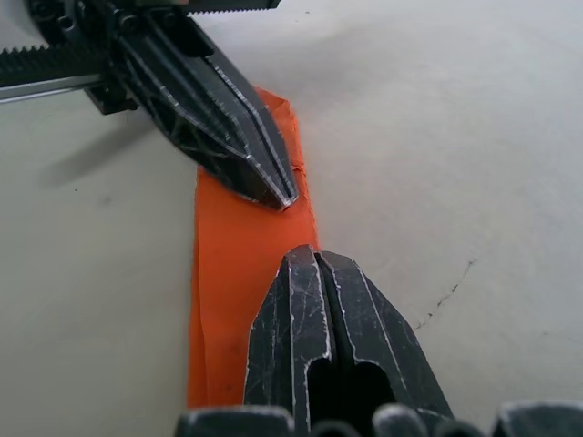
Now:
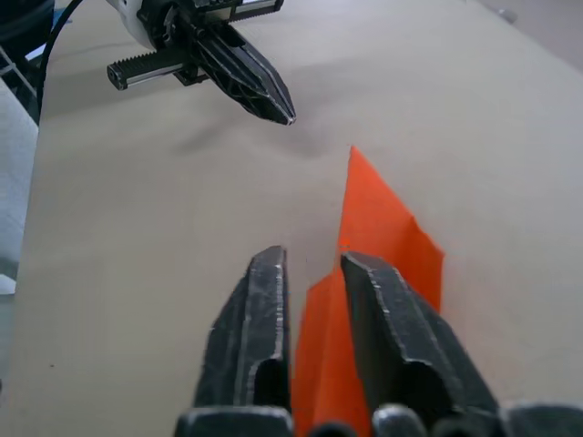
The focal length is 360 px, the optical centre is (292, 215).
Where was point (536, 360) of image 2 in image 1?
[535, 218]
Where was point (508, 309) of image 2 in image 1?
[488, 173]
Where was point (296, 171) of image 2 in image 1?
hidden
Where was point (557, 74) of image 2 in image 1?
out of view
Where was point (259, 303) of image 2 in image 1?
on the gripper
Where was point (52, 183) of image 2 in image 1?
out of view
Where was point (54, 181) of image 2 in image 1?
out of view
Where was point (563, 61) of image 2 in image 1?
out of view
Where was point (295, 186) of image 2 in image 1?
hidden
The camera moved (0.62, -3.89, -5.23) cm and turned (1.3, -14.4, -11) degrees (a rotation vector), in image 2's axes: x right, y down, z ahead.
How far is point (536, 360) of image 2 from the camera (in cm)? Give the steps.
Same point in image 1: (535, 218)
Lens distortion: small
Without the rotation = (535, 218) rotated by (-1.3, 14.4, 11) degrees = (690, 296)
Disparity in x = 690 − 536 = 154 px
Pixels from centre = 690 − 292 = 398 px
Depth = (focal length × move right − pixels from centre × move ahead) / disparity = (360 × 0.62 − 398 × (-5.23)) / 154 = (223.2 − (-2081.54)) / 154 = 2304.74 / 154 = 15.0 cm
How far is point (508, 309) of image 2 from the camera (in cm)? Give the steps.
Same point in image 1: (488, 173)
Lens distortion: small
Without the rotation = (488, 173) rotated by (-1.3, 14.4, 11) degrees = (631, 229)
Disparity in x = 631 − 508 = 123 px
Pixels from centre = 631 − 292 = 339 px
Depth = (focal length × move right − pixels from centre × move ahead) / disparity = (360 × 0.62 − 339 × (-5.23)) / 123 = (223.2 − (-1772.97)) / 123 = 1996.17 / 123 = 16.2 cm
